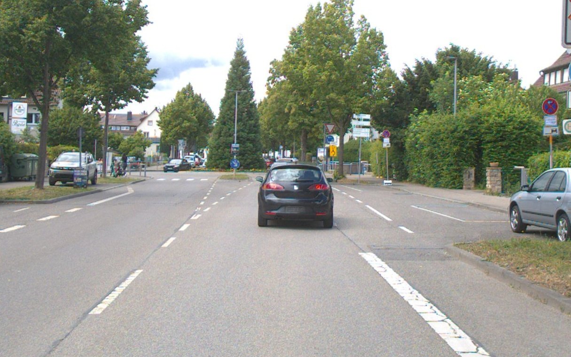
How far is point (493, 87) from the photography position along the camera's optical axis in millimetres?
43835

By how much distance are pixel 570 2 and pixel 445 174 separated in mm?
28015

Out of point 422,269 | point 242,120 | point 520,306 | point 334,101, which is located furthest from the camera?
point 242,120

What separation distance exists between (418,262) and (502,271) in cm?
167

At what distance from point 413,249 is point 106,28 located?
2001 cm

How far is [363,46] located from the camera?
45682 millimetres

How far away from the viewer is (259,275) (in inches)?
401

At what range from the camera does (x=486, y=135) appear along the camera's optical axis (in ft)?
117

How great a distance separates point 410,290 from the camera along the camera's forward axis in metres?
9.00

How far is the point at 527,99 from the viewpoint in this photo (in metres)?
38.3

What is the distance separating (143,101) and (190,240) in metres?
33.6

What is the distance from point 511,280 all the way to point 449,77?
31909 millimetres

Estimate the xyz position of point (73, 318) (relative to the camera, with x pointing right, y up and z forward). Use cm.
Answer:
(-204, -128, 732)

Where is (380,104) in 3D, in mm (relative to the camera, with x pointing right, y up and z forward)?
(5815, 4340, 46445)

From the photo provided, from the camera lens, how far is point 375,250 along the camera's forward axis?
43.0 feet

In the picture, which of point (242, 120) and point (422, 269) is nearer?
point (422, 269)

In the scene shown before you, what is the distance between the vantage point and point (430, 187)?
37795 mm

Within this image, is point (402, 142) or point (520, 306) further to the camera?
point (402, 142)

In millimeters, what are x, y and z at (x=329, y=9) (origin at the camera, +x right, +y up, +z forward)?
(2769, 10107, 47426)

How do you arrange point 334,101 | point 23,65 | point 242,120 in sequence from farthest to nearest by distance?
point 242,120 → point 334,101 → point 23,65

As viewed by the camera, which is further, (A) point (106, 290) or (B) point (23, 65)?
(B) point (23, 65)

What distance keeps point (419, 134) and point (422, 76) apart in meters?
6.95

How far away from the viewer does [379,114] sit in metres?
46.9
